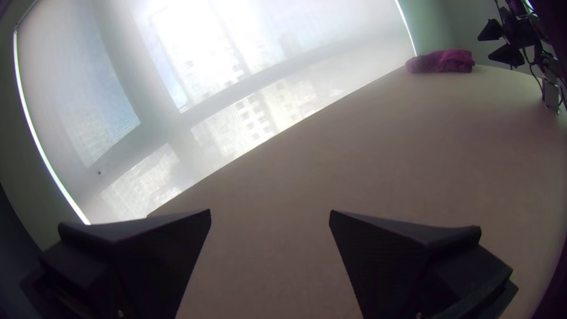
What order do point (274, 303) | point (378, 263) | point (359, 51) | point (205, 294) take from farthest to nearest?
point (359, 51) > point (205, 294) > point (274, 303) > point (378, 263)

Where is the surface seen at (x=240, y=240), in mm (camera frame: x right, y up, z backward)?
(-37, -97, -244)

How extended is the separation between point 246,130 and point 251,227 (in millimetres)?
483

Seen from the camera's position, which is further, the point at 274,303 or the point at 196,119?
the point at 196,119

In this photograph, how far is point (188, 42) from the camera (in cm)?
53.7

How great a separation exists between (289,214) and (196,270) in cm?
14.1

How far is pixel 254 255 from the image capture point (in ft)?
0.699

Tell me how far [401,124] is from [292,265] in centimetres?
29.3

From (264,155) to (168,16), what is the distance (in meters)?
0.572

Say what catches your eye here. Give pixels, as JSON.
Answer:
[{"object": "cloth", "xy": [441, 61]}]

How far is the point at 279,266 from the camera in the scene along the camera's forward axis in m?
0.189

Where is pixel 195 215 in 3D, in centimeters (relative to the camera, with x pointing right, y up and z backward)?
(-3.4, -2.4, -8.9)

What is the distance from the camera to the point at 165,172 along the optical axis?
2.095ft

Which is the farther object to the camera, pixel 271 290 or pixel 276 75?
pixel 276 75

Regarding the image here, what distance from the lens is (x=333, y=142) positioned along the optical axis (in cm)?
34.8

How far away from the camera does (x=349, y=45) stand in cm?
72.3

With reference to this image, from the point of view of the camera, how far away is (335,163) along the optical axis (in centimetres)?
29.6

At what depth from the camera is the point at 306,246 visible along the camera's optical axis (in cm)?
19.6
